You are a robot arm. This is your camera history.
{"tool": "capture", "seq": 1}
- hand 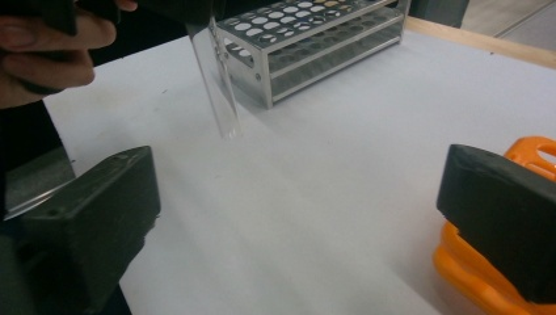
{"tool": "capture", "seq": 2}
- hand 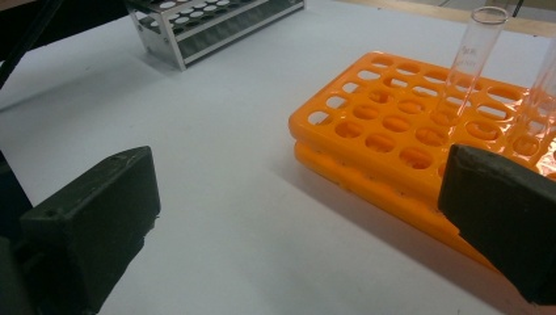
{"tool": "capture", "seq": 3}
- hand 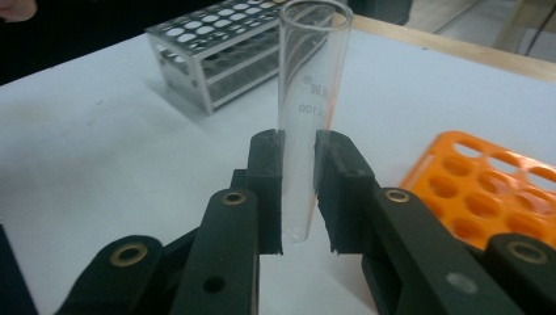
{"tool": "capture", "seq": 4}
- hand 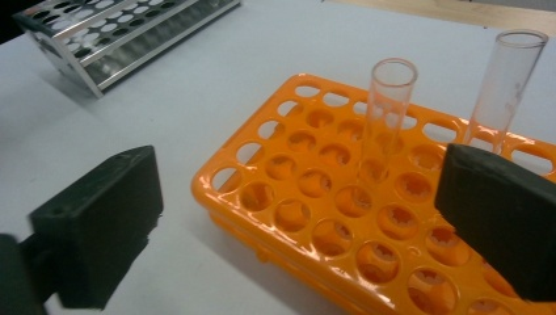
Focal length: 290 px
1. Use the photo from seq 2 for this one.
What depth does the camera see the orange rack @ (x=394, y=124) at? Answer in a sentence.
Measured from the camera, the orange rack @ (x=394, y=124) is 0.188 metres away.
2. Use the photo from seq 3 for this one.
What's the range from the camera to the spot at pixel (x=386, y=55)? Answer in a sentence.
In camera coordinates, the spot at pixel (x=386, y=55) has a depth of 0.394 metres.
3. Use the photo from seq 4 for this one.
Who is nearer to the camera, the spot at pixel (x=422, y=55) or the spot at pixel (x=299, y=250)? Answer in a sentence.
Of the spot at pixel (x=422, y=55) and the spot at pixel (x=299, y=250), the camera is closer to the spot at pixel (x=299, y=250).
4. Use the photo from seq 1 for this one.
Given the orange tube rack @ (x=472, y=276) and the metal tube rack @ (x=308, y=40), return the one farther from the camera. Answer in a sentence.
Between the metal tube rack @ (x=308, y=40) and the orange tube rack @ (x=472, y=276), the one that lies farther from the camera is the metal tube rack.
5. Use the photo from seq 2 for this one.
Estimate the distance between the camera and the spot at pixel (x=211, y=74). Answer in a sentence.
The range from the camera to the spot at pixel (x=211, y=74) is 0.353 metres.
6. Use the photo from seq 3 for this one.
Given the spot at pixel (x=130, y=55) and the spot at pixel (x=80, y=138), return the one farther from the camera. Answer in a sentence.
Comparing how far the spot at pixel (x=130, y=55) and the spot at pixel (x=80, y=138) are from the camera, the farther is the spot at pixel (x=130, y=55).
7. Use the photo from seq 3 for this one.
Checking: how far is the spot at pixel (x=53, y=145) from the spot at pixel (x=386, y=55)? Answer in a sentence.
The spot at pixel (x=53, y=145) and the spot at pixel (x=386, y=55) are 0.422 metres apart.
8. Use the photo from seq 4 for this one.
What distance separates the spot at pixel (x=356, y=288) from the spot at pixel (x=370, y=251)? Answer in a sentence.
From the spot at pixel (x=356, y=288) to the spot at pixel (x=370, y=251) it is 0.017 metres.
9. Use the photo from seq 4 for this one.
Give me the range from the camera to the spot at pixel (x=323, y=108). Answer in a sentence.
The camera's distance to the spot at pixel (x=323, y=108) comes out to 0.189 metres.
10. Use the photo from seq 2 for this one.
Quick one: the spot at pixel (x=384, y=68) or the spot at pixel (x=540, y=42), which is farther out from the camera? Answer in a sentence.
Looking at the spot at pixel (x=540, y=42) and the spot at pixel (x=384, y=68), the one further back is the spot at pixel (x=540, y=42).
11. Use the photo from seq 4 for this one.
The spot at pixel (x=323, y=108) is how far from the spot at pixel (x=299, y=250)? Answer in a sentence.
The straight-line distance between the spot at pixel (x=299, y=250) and the spot at pixel (x=323, y=108) is 0.096 metres.
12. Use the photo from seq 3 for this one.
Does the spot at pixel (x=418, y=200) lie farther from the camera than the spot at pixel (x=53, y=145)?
No
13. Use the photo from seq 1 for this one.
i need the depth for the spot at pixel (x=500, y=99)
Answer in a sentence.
The spot at pixel (x=500, y=99) appears at a camera distance of 0.310 metres.
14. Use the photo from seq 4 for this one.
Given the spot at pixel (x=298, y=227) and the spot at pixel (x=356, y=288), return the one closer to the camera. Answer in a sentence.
From the camera's viewpoint, the closer of the spot at pixel (x=298, y=227) and the spot at pixel (x=356, y=288) is the spot at pixel (x=356, y=288).
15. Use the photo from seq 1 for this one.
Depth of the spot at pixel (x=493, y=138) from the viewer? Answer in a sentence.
The spot at pixel (x=493, y=138) is at a depth of 0.270 metres.
